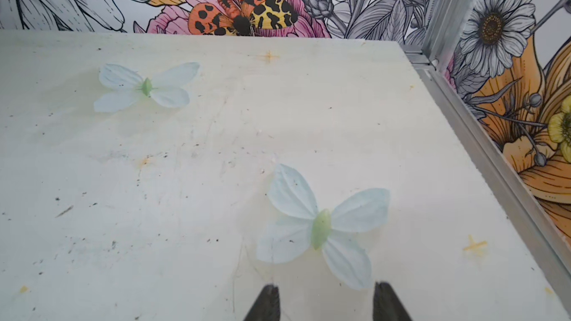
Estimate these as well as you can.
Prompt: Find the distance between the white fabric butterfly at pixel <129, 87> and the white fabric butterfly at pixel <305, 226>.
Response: 24.1 cm

